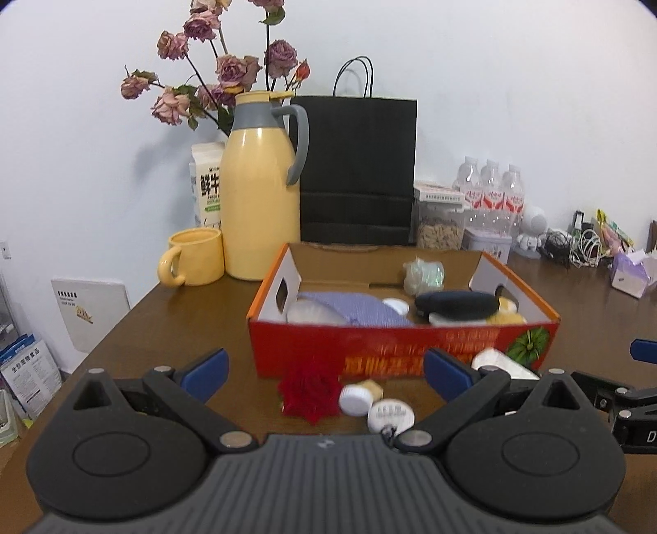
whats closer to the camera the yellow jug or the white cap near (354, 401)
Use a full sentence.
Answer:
Depth-wise, of the yellow jug and the white cap near (354, 401), the nearer is the white cap.
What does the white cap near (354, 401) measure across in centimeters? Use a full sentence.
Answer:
The breadth of the white cap near (354, 401) is about 2.9cm.
